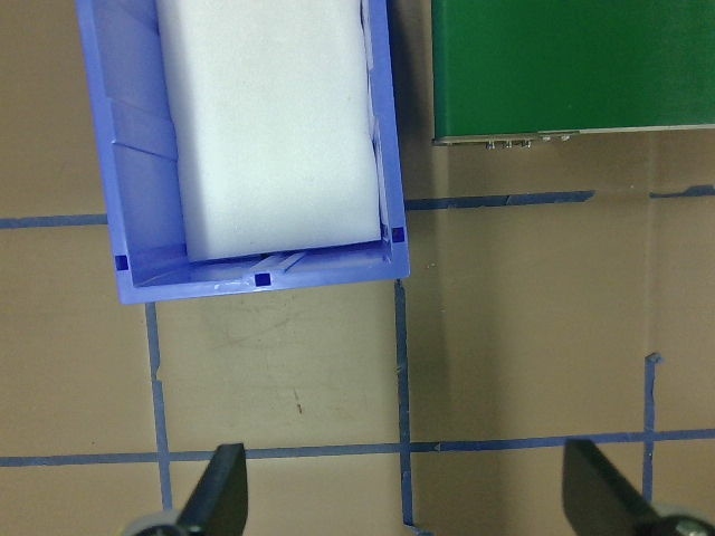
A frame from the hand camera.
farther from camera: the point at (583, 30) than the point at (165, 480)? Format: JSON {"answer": false}
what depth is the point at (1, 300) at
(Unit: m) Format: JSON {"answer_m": 0.502}
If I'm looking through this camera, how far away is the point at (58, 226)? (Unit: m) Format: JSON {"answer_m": 0.491}
